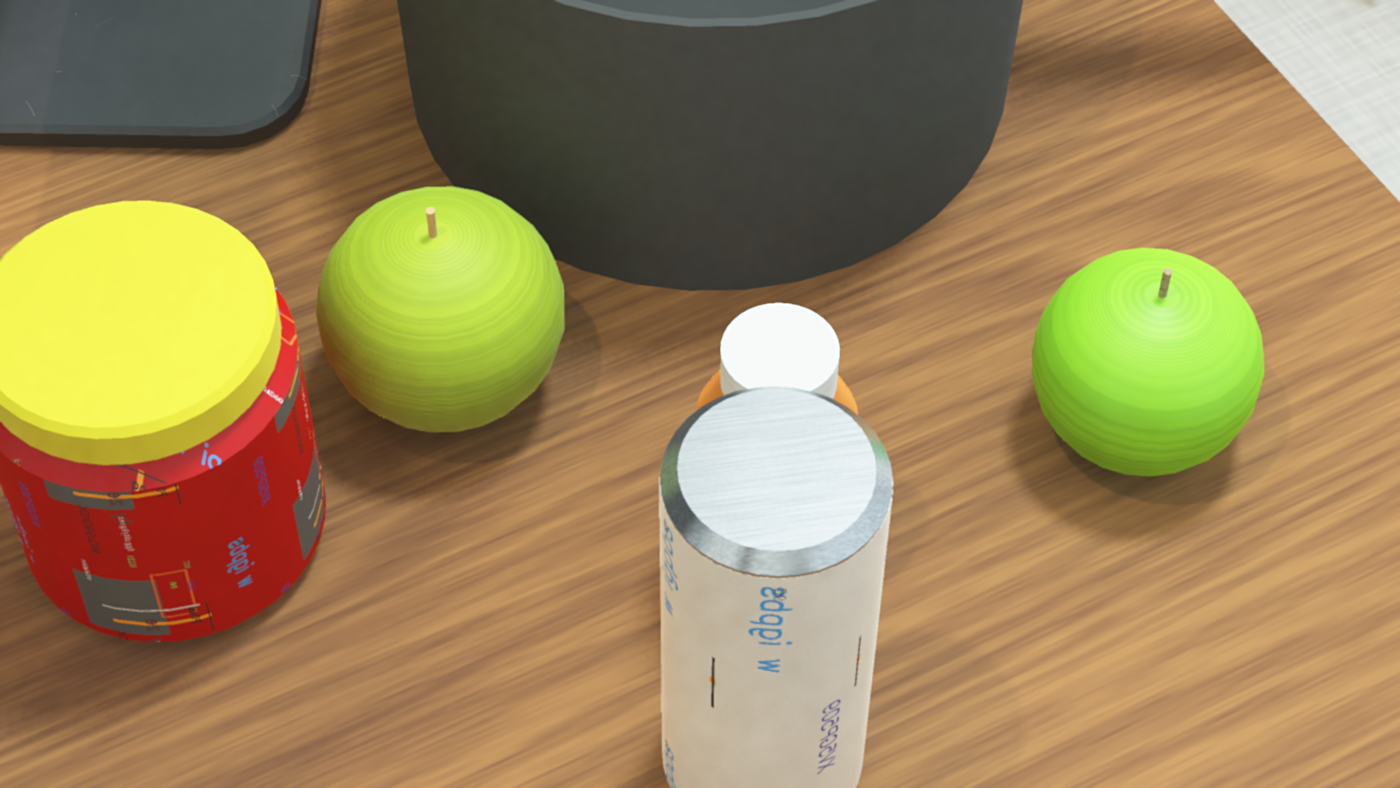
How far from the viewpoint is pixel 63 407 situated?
2.153 feet

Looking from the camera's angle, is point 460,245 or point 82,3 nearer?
point 460,245

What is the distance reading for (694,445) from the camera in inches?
23.79

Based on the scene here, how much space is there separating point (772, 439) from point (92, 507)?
0.184 metres

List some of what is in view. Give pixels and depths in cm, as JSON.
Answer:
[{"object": "jar", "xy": [154, 422], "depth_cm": 65.4}]

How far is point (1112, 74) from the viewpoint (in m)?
0.862

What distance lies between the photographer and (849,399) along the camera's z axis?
2.274ft

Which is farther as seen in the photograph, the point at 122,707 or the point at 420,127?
the point at 420,127

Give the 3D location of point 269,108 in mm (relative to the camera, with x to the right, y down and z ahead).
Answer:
(-136, -90, 836)

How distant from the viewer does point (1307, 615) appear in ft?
2.415

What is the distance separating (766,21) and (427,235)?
0.362 ft

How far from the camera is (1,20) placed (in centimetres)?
85.9

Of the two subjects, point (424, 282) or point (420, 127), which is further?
point (420, 127)

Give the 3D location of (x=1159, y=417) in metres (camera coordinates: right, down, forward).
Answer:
(0.125, 0.006, 0.724)

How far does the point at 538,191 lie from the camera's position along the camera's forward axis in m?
0.790

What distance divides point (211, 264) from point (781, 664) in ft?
0.611

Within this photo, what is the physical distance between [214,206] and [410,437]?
0.111m

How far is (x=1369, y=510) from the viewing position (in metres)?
0.758
